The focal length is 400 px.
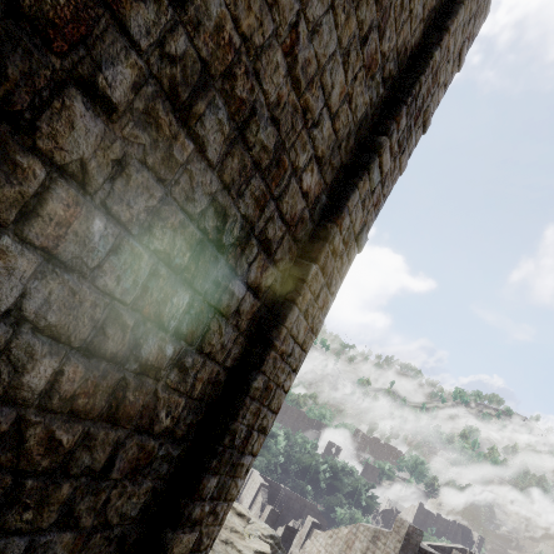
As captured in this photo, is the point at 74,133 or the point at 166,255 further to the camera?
the point at 166,255

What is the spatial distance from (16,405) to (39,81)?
6.85 ft

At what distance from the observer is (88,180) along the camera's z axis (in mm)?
2607

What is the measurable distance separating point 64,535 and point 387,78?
6.87 metres

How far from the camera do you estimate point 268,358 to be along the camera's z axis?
5.14 m

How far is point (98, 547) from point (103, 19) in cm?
451

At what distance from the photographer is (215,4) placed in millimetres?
3061

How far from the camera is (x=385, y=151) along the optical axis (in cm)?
622

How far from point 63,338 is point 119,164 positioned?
1310mm

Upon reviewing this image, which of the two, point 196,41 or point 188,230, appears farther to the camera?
point 188,230

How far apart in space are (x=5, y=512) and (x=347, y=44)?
5704 millimetres

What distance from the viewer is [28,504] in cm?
298

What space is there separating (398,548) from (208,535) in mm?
26705

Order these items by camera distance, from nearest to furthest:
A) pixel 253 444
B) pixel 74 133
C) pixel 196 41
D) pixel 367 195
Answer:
1. pixel 74 133
2. pixel 196 41
3. pixel 253 444
4. pixel 367 195

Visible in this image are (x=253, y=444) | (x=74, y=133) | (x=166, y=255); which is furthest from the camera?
(x=253, y=444)

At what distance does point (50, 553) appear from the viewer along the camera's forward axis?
332cm

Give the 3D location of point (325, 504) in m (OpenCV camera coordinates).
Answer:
(9.15, 43.83, 77.38)

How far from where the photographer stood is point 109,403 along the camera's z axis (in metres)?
3.39

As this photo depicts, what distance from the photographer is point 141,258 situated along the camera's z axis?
3212 millimetres

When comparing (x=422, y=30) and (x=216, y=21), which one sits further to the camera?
(x=422, y=30)

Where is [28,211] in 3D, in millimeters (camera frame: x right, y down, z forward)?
(-1506, -393, 2340)

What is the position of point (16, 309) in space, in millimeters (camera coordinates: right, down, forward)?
(-1659, 205, 2459)

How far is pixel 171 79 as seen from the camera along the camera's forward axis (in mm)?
2929
